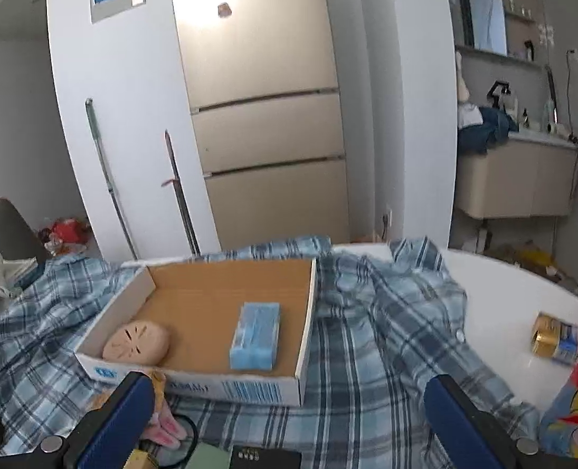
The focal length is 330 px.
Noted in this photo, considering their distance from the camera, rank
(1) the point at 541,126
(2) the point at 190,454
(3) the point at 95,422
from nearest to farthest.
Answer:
(3) the point at 95,422, (2) the point at 190,454, (1) the point at 541,126

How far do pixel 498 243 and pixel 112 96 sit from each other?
8.149ft

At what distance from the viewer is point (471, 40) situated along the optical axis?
1352 mm

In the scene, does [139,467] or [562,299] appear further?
[562,299]

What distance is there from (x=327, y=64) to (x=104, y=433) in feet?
3.801

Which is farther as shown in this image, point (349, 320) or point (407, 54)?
point (407, 54)

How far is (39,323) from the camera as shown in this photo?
37.5cm

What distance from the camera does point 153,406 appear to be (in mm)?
96

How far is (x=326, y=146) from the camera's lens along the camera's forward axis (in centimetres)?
113.6

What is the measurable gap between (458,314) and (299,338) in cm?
17.5

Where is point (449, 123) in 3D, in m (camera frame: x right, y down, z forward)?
(0.645, -0.476, 1.158)

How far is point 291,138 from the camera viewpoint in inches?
44.12

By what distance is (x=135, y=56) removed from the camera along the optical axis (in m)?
1.374

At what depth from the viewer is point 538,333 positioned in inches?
9.85

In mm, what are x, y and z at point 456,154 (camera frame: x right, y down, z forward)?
(728, -376, 1267)

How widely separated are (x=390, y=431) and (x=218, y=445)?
0.140 meters

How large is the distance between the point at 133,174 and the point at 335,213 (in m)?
1.154

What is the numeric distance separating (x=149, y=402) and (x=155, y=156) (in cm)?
173.2

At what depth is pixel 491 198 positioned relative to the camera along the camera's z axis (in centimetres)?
127.3

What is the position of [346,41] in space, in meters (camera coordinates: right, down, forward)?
(0.286, -0.993, 1.425)

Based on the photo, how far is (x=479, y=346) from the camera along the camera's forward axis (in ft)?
0.920

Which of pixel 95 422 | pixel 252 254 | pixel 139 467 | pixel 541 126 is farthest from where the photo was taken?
pixel 541 126

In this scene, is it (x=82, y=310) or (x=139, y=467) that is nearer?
(x=139, y=467)
